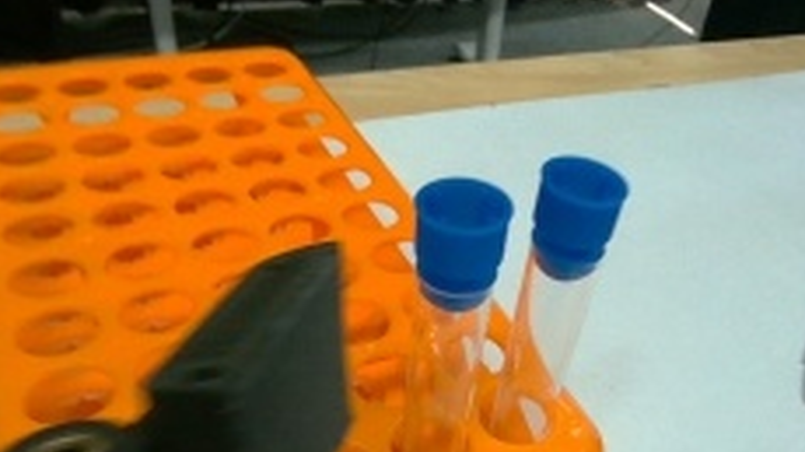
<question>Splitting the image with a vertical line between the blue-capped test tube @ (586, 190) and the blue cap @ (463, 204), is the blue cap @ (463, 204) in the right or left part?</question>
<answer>left</answer>
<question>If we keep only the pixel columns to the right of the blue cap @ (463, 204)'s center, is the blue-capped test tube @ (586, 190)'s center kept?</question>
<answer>yes</answer>
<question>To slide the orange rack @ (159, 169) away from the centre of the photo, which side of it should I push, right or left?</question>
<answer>right</answer>
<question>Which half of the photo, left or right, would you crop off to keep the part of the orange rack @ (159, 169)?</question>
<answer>right</answer>
